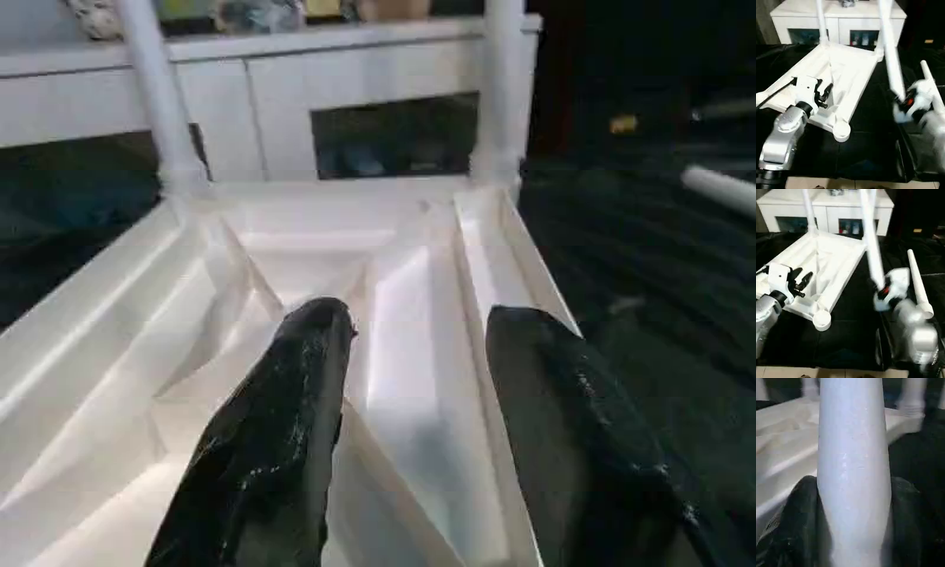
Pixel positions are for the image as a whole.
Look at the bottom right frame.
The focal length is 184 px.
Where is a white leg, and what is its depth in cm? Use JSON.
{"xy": [852, 464], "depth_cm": 8.7}
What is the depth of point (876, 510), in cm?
8.4
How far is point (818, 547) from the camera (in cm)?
8.7
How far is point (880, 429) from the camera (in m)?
0.095
